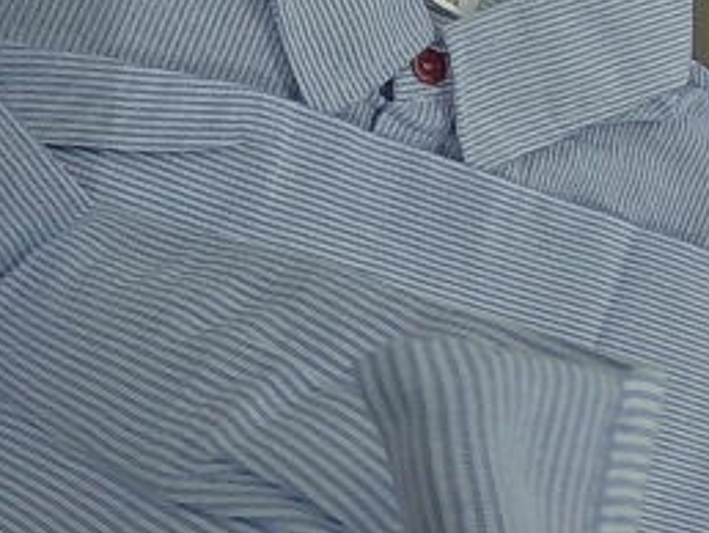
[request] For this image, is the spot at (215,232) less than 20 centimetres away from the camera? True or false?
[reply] false
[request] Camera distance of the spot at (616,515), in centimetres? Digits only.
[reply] 17.3
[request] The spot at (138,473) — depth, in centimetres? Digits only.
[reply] 38.0
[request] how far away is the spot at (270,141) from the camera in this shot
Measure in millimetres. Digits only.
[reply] 398
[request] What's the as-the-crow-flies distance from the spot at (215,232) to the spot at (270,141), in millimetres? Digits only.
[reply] 33
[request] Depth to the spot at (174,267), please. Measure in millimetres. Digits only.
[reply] 386
